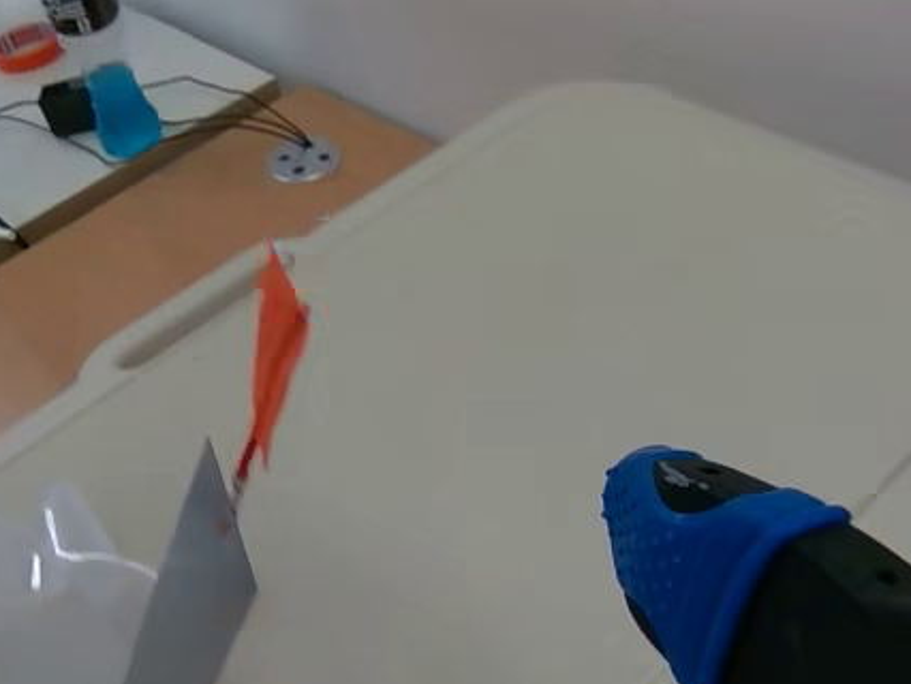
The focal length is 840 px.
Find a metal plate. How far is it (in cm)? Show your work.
Pixel: (294, 161)
Edge pixels: (267, 165), (339, 155)
Span in pixels = √((339 - 267)² + (165 - 155)²) = 73 px
Real span ≈ 7.3 cm
Distance from the camera = focal length × real span / span in pixels = 840 × 7.3 / 73 = 84.0 cm
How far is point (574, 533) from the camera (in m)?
0.295
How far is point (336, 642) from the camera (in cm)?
28.5
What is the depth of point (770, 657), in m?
0.086
